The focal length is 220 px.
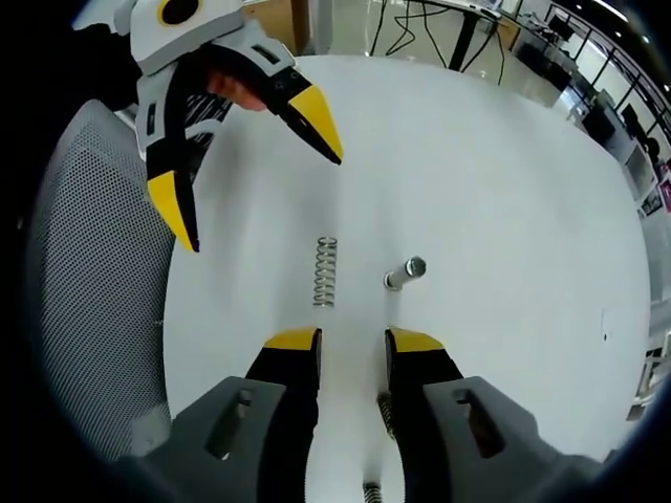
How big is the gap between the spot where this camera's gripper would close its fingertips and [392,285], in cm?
5.9

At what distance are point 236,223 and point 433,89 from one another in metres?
0.341

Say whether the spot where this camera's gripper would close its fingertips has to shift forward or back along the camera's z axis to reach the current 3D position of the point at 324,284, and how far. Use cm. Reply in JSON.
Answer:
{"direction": "forward", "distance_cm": 4.5}

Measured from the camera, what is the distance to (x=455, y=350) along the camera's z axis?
5.99 inches

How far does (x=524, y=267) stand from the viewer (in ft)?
0.593

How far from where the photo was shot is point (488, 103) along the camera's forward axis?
0.884 ft

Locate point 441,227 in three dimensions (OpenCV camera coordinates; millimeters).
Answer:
(90, -14, 193)

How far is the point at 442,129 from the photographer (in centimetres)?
24.1

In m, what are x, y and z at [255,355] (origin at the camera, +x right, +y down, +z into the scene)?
(-0.070, 0.088, 0.148)

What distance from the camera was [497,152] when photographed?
234 mm

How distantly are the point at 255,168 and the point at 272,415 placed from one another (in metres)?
0.221

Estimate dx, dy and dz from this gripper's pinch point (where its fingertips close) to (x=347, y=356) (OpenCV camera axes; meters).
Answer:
(-0.002, 0.023, 0.025)

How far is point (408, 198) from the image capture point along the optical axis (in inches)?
7.96

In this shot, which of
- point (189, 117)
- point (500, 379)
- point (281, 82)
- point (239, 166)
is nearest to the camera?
point (281, 82)

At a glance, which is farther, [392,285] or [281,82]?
[392,285]

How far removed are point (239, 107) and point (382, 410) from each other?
39.2cm

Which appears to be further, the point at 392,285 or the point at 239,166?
the point at 239,166

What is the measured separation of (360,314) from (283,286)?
64 mm

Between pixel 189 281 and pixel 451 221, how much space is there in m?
0.253

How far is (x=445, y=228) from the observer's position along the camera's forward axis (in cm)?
19.3

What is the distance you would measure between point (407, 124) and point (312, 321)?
0.244m

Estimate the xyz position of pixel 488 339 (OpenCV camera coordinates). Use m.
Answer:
(0.128, 0.086, 0.155)

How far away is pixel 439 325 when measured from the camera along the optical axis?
16.1cm

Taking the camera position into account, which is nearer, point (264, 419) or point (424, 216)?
point (264, 419)

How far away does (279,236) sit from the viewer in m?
0.185

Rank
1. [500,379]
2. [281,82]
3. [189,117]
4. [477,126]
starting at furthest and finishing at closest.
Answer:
1. [189,117]
2. [477,126]
3. [500,379]
4. [281,82]

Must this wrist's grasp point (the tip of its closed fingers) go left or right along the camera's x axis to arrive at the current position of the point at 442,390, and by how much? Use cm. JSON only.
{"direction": "right", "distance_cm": 2.8}
